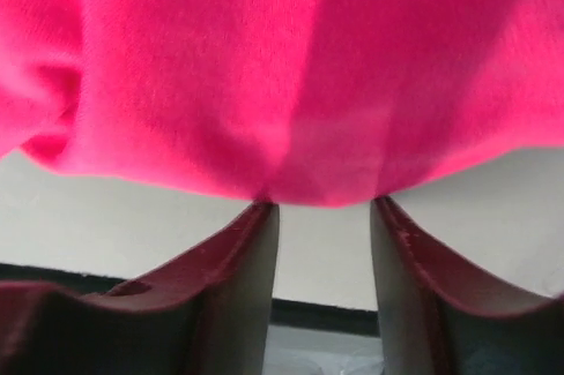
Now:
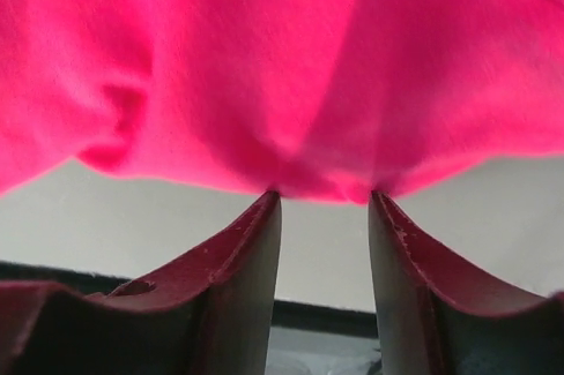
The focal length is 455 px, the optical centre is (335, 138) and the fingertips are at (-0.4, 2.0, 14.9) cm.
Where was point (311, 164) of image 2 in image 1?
[300, 157]
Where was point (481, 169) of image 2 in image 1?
[501, 159]
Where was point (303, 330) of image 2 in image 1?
[312, 330]
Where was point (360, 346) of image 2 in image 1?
[372, 345]
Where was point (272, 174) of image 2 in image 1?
[249, 172]
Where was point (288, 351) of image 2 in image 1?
[297, 350]
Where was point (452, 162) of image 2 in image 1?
[465, 154]
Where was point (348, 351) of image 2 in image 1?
[360, 350]
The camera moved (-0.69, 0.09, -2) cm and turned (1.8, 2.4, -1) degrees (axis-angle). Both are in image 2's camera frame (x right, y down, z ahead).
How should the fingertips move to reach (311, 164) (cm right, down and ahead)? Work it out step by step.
Same point in image 1: (300, 157)
Lens distortion: small
Without the rotation = (300, 157) rotated by (-1.8, -2.4, 1) degrees = (280, 171)
Parallax in x = 280 - 311 = -31 px
Pixels from centre = 280 - 335 = -55 px
Depth = (focal length * move right - pixels from centre * move ahead) / parallax = (455 * (-0.69) - (-55) * (-2)) / (-31) = (-313.95 - 110) / (-31) = -423.95 / (-31) = 13.7 cm
Right of the camera = (x - centre x) * depth / focal length = (311 - 335) * 13.7 / 455 = -0.7 cm
Down from the camera = (y - centre y) * depth / focal length = (164 - 138) * 13.7 / 455 = 0.8 cm
From the fingertips = (right, down, depth) - fingertips = (-0.7, 0.8, 13.7) - (-0.4, 2.0, 14.9) = (-0.3, -1.2, -1.2) cm
Between the fingers? maybe
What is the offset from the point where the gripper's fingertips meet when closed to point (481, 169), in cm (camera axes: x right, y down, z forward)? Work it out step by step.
Same point in image 1: (501, 159)
Lens distortion: small
Without the rotation = (501, 159) rotated by (-1.8, -2.4, 1) degrees = (480, 176)
Parallax in y = 176 - 169 = 7 px, too small to triangulate
Depth by eye: about 15.5 cm
Right of the camera = (x - centre x) * depth / focal length = (481 - 335) * 15.5 / 455 = 5.0 cm
Down from the camera = (y - centre y) * depth / focal length = (169 - 138) * 15.5 / 455 = 1.1 cm
From the fingertips = (right, down, depth) - fingertips = (5.0, 1.1, 15.5) - (-0.4, 2.0, 14.9) = (5.4, -0.9, 0.6) cm
Between the fingers? no
